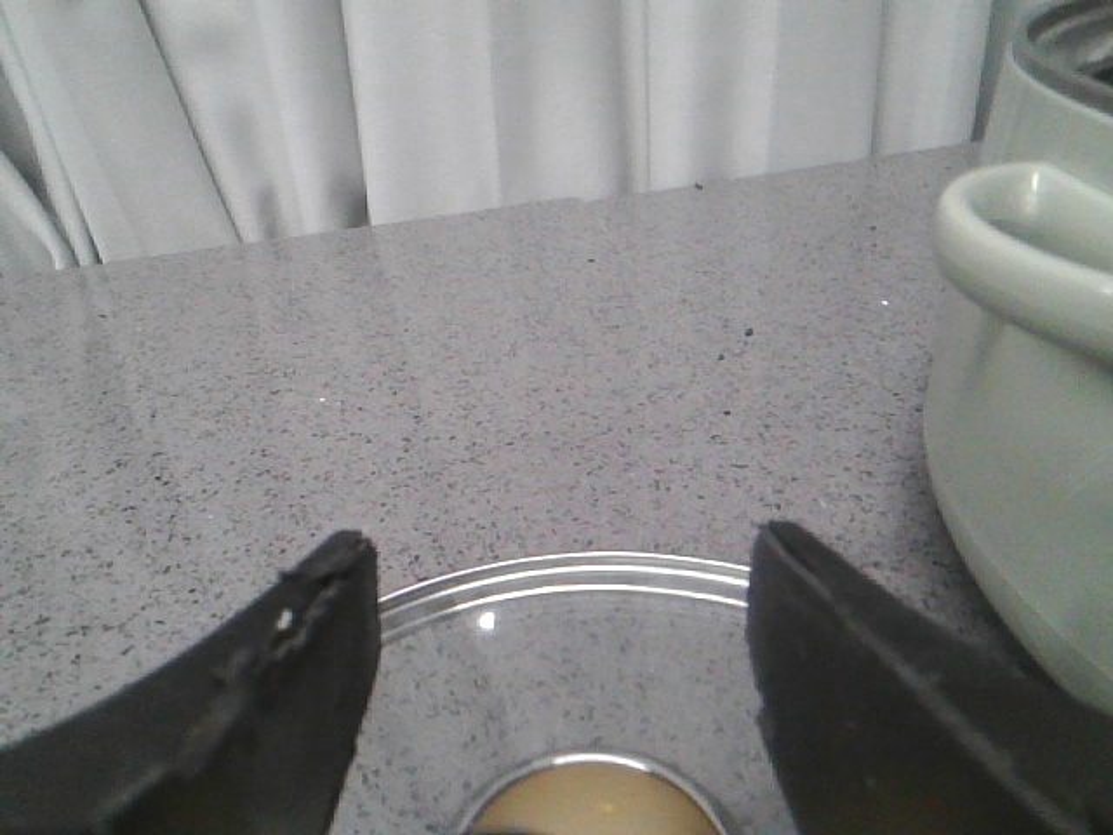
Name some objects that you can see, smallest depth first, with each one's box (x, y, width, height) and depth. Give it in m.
- light green pot: [925, 2, 188, 711]; 0.179 m
- glass pot lid: [332, 551, 463, 284]; 0.225 m

